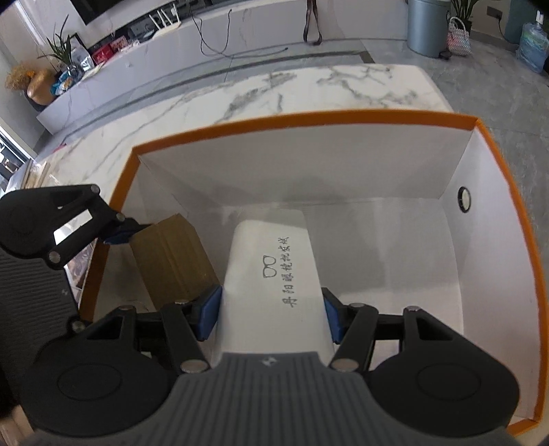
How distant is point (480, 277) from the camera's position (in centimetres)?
15.5

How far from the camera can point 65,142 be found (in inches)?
60.67

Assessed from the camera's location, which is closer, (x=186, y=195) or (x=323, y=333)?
(x=323, y=333)

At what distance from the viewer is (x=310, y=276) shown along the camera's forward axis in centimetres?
13.4

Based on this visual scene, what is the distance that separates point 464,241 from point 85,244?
0.297 meters

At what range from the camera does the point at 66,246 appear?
0.118m

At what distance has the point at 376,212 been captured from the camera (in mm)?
242

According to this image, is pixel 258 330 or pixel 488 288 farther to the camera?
pixel 488 288

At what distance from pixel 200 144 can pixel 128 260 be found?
0.113 meters

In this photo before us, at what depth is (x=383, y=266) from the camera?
0.219 m

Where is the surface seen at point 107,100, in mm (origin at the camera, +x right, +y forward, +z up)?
(-1292, 1544, 1042)

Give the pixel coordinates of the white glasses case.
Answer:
[275,271]

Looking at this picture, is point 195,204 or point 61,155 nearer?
point 195,204

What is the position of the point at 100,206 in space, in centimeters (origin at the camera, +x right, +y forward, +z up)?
(-11.8, 15.1, 1.7)

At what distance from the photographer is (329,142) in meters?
0.185

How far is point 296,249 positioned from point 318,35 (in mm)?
1595

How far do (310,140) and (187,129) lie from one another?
276 mm

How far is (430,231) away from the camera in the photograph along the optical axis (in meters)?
0.220
